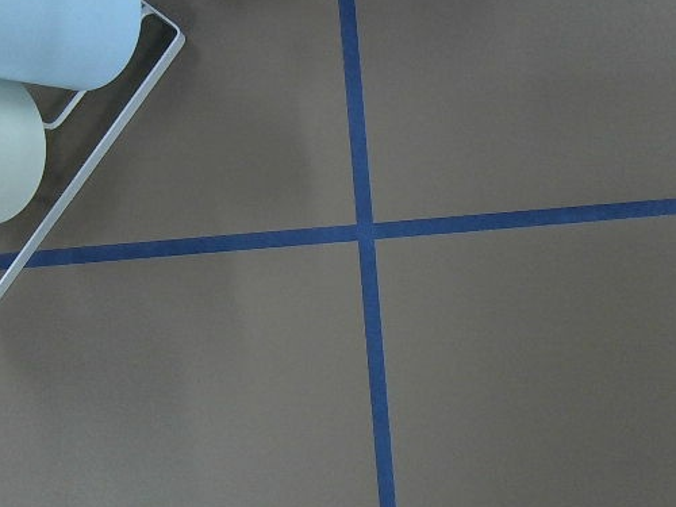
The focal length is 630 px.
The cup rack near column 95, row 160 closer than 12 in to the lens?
No.
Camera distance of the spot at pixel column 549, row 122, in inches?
15.0 in.
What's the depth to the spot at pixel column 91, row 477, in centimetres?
38.4 cm.
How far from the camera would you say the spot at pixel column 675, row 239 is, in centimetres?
38.3 cm.
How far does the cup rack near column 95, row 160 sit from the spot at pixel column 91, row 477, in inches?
7.6 in.
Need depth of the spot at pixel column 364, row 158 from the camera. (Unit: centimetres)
38.0 cm.
